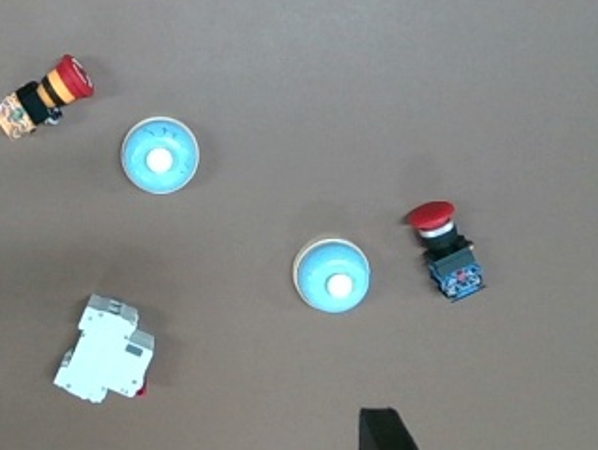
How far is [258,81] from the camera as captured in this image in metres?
0.597

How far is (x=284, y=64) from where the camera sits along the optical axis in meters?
0.598

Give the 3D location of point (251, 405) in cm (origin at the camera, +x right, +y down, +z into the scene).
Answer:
(-4.4, 15.8, 65.7)

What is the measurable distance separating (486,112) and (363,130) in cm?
10.4

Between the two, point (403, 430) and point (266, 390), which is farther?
point (266, 390)

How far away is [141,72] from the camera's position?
1.905 feet

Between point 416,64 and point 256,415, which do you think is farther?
point 256,415

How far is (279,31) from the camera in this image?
0.591m

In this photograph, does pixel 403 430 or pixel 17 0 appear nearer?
pixel 403 430

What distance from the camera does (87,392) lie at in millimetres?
594

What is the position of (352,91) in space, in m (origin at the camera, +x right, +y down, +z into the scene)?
(0.044, -0.112, 0.611)

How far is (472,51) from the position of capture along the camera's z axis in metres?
0.619

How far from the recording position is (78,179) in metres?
0.591

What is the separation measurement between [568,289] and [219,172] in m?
0.322

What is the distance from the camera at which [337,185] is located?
2.055 ft

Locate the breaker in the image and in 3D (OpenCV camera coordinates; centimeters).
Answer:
[104,351], at (-15.9, 10.3, 59.0)

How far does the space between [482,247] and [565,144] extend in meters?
0.111

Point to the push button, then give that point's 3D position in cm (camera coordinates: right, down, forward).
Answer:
(446, 251), at (12.0, 2.0, 63.3)

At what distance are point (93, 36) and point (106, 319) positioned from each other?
23.1cm
